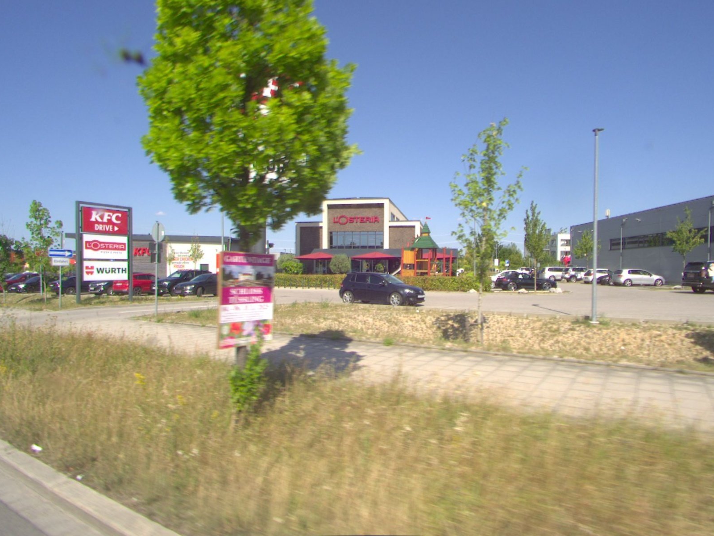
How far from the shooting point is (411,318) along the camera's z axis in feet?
51.5

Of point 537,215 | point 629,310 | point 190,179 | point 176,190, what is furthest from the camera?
point 537,215

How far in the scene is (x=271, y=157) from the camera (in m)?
3.70

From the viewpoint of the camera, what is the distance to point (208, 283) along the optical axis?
90.3 feet

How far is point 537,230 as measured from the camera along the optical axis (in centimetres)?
2911

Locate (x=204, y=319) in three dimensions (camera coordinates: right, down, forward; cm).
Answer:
(-444, 145, 1289)

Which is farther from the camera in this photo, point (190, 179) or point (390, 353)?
point (390, 353)

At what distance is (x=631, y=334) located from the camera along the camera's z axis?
41.1ft

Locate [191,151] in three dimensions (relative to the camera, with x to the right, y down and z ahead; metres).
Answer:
(-1.34, -0.91, 3.62)

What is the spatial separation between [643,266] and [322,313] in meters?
38.2

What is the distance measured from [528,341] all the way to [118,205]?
19039 mm

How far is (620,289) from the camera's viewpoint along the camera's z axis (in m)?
33.4

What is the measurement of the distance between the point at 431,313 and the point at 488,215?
5873 mm

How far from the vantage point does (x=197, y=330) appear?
431 inches

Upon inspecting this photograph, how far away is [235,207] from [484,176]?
8.30 meters

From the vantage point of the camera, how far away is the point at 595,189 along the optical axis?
45.1 feet

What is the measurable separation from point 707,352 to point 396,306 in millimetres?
10526

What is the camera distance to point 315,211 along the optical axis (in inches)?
191

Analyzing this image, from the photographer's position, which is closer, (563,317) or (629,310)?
(563,317)

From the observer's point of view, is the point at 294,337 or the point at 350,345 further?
the point at 294,337

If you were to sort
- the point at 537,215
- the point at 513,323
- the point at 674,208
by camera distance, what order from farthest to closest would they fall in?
the point at 674,208 → the point at 537,215 → the point at 513,323

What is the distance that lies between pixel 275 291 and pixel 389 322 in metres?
11.1

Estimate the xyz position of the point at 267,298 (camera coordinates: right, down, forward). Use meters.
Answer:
(-0.90, 0.29, 4.40)
